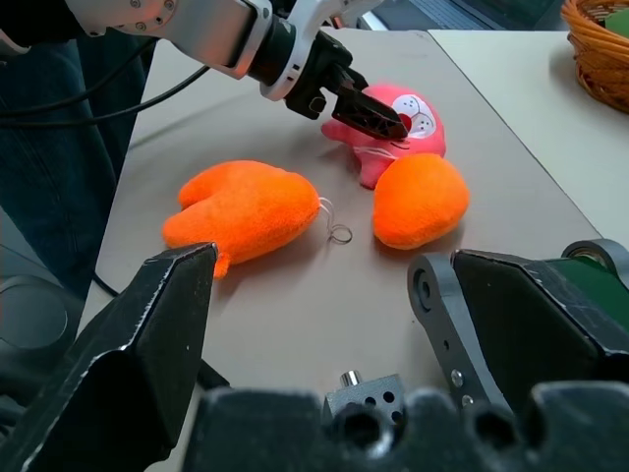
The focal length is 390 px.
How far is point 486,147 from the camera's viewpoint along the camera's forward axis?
0.379 metres

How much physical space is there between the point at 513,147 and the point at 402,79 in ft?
0.519

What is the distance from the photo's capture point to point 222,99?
0.401m

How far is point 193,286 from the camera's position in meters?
0.082

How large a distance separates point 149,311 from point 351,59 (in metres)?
0.292

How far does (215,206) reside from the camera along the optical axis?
0.245 m

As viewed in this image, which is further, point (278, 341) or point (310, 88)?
point (310, 88)

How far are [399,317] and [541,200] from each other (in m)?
0.184

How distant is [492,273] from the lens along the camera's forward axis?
0.083 meters

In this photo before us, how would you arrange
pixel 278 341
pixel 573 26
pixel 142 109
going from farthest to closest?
1. pixel 573 26
2. pixel 142 109
3. pixel 278 341

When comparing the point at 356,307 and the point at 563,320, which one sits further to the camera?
the point at 356,307

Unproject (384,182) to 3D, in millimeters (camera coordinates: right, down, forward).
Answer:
(55, -39, 286)

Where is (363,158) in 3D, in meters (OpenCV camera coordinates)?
(0.044, -0.064, 0.327)

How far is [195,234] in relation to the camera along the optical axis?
0.239m

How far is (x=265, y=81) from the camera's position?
29.1cm

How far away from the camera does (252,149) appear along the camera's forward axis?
0.350 metres

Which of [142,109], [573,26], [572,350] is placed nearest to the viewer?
[572,350]

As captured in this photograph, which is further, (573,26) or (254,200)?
(573,26)

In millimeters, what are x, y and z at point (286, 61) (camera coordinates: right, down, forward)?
(-17, -123, 276)

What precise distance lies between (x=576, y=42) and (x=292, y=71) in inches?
15.36

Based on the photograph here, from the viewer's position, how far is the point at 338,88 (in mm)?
295

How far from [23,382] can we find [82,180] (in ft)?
1.349

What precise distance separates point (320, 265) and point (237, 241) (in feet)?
0.207
